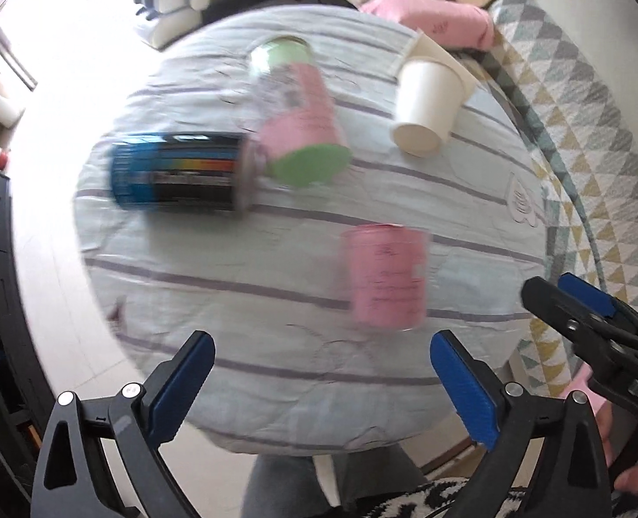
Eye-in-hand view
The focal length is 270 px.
Point x=543, y=228 is how far from the camera?
10.4in

Depth estimate for point x=227, y=369, please.
7.6in

distance from camera to point x=295, y=401?
7.8in

Please tell me the depth of point x=272, y=367 as seen from the camera.
7.9in

Does the gap between the lens and point x=241, y=124 exceed 20in?
No

